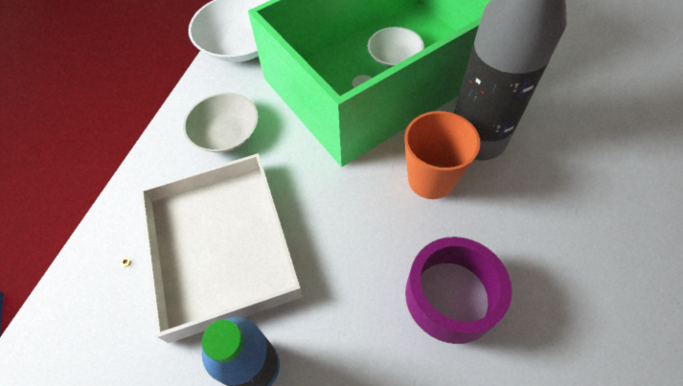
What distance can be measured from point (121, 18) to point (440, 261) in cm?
201.6

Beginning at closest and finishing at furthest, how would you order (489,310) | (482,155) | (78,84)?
(489,310) → (482,155) → (78,84)

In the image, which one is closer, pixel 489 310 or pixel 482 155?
pixel 489 310

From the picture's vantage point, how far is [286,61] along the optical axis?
1.703 ft

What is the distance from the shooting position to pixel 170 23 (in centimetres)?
188.7

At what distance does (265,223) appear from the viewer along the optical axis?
20.41 inches

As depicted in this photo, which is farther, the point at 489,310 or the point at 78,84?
the point at 78,84

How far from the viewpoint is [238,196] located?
538 millimetres

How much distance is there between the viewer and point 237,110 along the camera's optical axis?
23.65 inches

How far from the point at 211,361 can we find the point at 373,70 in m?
0.460

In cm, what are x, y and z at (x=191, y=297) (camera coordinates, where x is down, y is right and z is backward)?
(11.6, -16.7, -47.5)

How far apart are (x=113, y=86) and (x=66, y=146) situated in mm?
311

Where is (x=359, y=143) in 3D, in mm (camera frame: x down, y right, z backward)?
(-63, 23, -543)

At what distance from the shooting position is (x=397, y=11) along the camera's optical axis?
705 mm

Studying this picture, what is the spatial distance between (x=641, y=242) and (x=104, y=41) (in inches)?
80.78

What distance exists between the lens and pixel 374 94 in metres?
0.483

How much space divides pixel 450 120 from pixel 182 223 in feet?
1.120

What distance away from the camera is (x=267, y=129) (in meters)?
0.595

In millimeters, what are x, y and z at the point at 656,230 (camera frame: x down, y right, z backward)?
(42, 354, -504)

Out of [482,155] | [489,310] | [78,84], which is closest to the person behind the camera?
[489,310]

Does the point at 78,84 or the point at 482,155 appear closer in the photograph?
the point at 482,155

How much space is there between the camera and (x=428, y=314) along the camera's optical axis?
0.415 metres

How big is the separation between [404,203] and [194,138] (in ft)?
0.950
